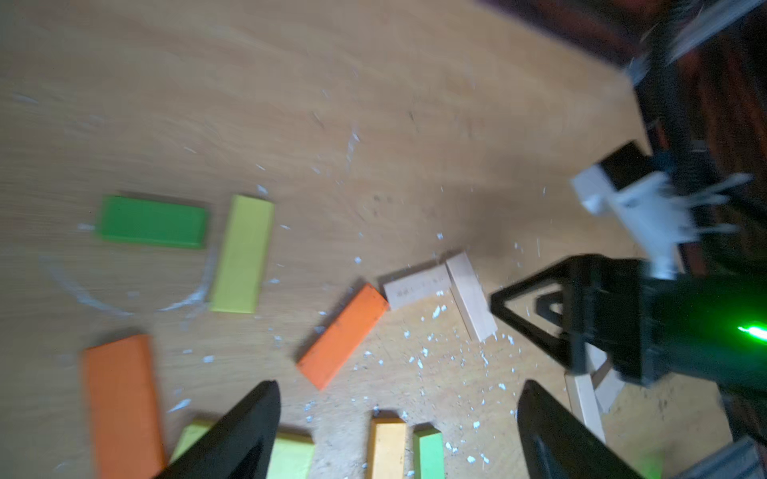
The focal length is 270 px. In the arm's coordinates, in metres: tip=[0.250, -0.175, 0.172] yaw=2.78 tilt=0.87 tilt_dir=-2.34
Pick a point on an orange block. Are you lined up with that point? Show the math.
Orange block: pixel (342, 334)
Going straight down, the gripper lands at: (316, 360)
Error right in the picture ≈ 0.021 m
Error up in the picture ≈ 0.019 m
Picture right, in the arm's axes = (cos(yaw), sin(yaw)) = (cos(2.78), sin(2.78)) = (-0.935, 0.354)
Picture up, in the arm's axes = (-sin(yaw), cos(yaw)) = (-0.354, -0.935)
Move = error right · picture right + error up · picture up = 0.021 · (-0.935, 0.354) + 0.019 · (-0.354, -0.935) = (-0.026, -0.010) m
New position = tip + move = (0.250, -0.175) + (-0.026, -0.010) = (0.224, -0.185) m
Length of the move = √((-0.026)² + (-0.010)²) = 0.028 m
Lined up (within 0.02 m)? 0.028 ≥ 0.02, so no
